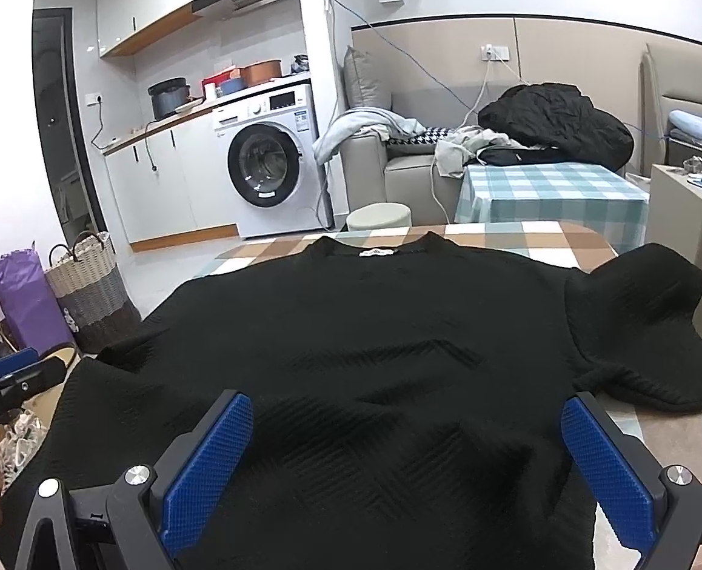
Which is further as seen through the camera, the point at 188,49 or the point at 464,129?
the point at 188,49

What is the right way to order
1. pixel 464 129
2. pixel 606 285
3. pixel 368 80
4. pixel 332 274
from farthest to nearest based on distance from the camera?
pixel 368 80, pixel 464 129, pixel 332 274, pixel 606 285

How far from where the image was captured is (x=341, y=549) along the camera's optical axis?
17.8 centimetres

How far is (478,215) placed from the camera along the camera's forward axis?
3.761 ft

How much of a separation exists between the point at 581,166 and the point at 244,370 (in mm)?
1679

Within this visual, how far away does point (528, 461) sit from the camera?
186mm

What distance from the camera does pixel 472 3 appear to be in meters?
1.989

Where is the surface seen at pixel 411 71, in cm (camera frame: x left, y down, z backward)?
(-36.8, -148.8, -226.1)

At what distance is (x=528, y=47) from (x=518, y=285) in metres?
2.608

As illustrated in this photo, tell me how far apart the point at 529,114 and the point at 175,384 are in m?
1.906

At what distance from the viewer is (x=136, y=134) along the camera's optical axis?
2.380m

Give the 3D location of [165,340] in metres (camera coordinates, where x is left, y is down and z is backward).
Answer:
(0.217, 0.061, -0.392)

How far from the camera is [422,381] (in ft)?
0.948

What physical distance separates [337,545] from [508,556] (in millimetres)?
99

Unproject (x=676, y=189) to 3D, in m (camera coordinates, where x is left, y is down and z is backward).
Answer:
(-0.777, -0.245, -0.627)

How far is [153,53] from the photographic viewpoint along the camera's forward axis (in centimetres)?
260.0

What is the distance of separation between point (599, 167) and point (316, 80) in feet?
5.072

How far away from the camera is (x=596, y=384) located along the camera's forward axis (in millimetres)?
231

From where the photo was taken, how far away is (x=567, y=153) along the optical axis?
4.841 ft

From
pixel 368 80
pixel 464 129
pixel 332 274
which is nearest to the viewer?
pixel 332 274

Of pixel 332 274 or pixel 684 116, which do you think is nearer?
pixel 332 274

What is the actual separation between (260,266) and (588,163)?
1626 mm

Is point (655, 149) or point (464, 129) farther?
point (655, 149)
